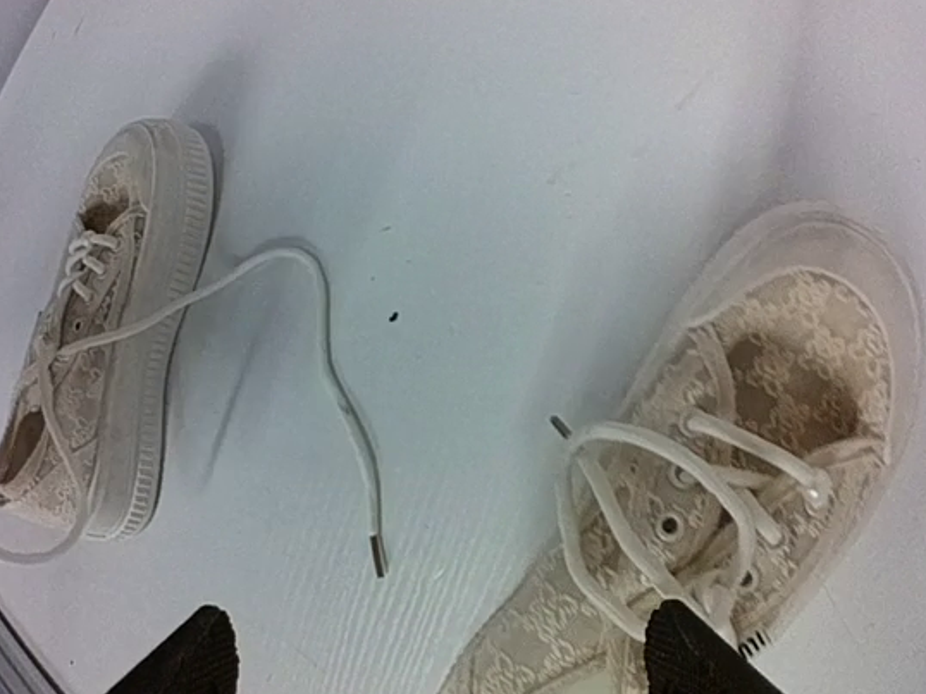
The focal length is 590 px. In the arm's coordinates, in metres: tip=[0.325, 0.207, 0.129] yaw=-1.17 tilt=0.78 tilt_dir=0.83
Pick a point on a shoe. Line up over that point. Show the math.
Shoe: at (747, 457)
Spot straight below the gripper: (551, 567)
Gap right in the image: about 0.058 m
Gap up in the image: about 0.030 m
Image right, in the arm's axes = (cos(yaw), sin(yaw)) = (cos(-1.17), sin(-1.17)) = (0.390, -0.921)
Image up, in the arm's axes = (-sin(yaw), cos(yaw)) = (0.921, 0.390)
Move = gap right * image right + gap up * image up = 0.058 * (0.390, -0.921) + 0.030 * (0.921, 0.390) = (0.050, -0.042) m
Target = tip + move = (0.325, 0.207) + (0.050, -0.042) = (0.375, 0.165) m
Length of the move = sqrt(0.050^2 + (-0.042)^2) = 0.065 m
Lined up already (within 0.02 m)? 0.065 >= 0.02, so no
